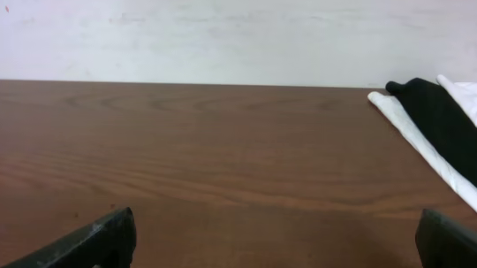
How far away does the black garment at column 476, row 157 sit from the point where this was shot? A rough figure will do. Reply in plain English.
Close to 0.36 meters.
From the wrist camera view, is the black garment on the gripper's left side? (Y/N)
N
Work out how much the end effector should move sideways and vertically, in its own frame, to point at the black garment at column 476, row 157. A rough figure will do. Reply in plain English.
Shift 0.25 meters to the right and 0.11 meters down.
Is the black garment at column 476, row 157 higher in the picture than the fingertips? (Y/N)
Y.
